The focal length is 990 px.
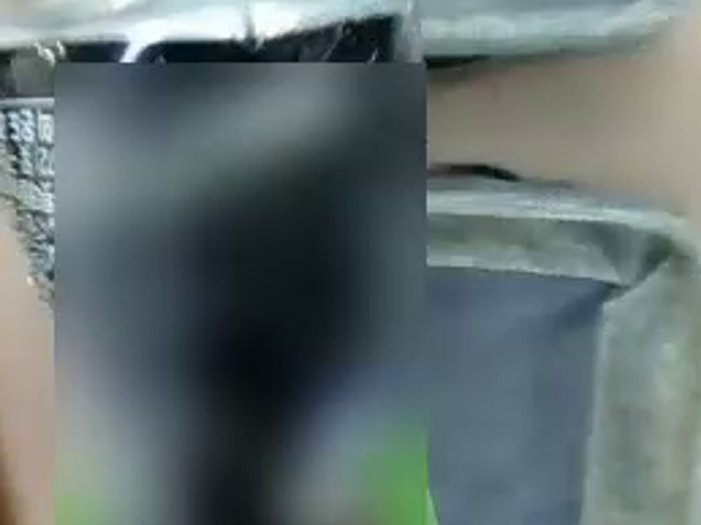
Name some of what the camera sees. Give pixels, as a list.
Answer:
- can (14, 170)

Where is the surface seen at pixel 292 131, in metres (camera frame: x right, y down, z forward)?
(-0.006, -0.014, 0.103)

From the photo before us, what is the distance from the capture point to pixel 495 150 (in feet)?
1.331

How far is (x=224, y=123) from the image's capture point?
0.102 meters

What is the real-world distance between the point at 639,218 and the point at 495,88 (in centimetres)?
10.6

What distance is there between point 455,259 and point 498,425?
0.076m

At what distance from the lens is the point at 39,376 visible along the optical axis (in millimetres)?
444

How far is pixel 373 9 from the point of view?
0.363 feet

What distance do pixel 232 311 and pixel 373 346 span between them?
1.6 centimetres

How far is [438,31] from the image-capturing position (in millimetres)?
303

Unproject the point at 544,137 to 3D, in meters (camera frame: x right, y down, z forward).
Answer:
(0.081, -0.051, 0.403)

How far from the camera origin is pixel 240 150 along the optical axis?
0.102 metres

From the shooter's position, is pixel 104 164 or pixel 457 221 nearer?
pixel 104 164

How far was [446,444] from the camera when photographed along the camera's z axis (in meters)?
0.427

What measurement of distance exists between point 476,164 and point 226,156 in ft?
1.023

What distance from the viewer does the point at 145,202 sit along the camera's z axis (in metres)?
0.103

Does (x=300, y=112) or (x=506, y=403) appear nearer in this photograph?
(x=300, y=112)

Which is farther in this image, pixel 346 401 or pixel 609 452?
pixel 609 452
